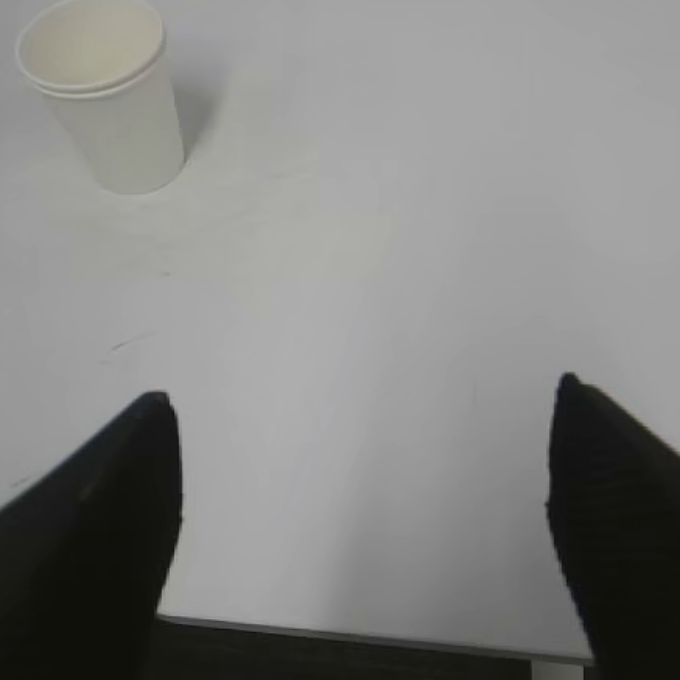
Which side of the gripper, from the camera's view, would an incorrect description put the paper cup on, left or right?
right
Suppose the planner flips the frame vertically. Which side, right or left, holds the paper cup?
left
